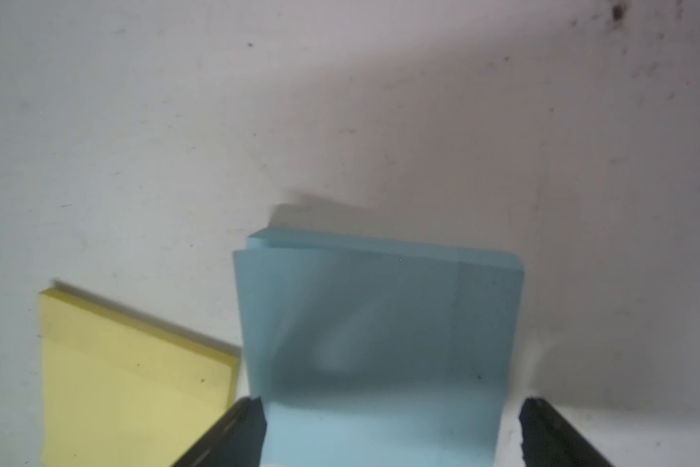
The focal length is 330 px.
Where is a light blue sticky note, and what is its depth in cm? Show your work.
Position in the image: (408, 376)
Edge pixels: (244, 345), (506, 383)
Size in the image = √((506 - 244)² + (383 - 345)²) = 265 px
True size ≈ 8.1 cm
Distance from the camera = focal length · true size / size in the image = 330 · 8.1 / 265 = 10.1 cm
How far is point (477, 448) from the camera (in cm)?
10.3
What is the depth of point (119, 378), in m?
0.123
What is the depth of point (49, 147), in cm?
10.4
